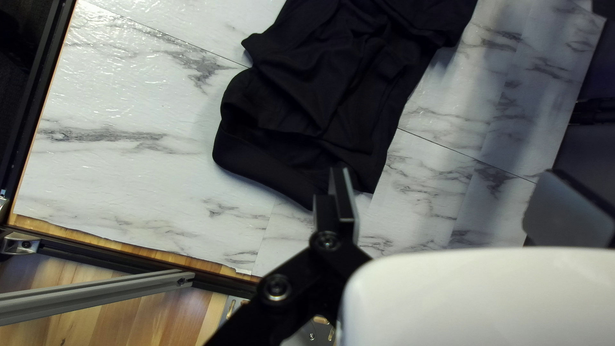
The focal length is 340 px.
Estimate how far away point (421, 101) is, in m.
0.528
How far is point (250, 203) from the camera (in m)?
0.477
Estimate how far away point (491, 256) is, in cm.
7.6
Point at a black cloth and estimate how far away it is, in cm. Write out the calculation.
Pixel: (342, 53)
Edge pixels: (259, 33), (401, 112)
Size in the image = sqrt((401 - 259)^2 + (112 - 33)^2) = 162 px
Real size: about 23.0 cm
Depth = focal length * real size / size in the image = 340 * 23.0 / 162 = 48.3 cm
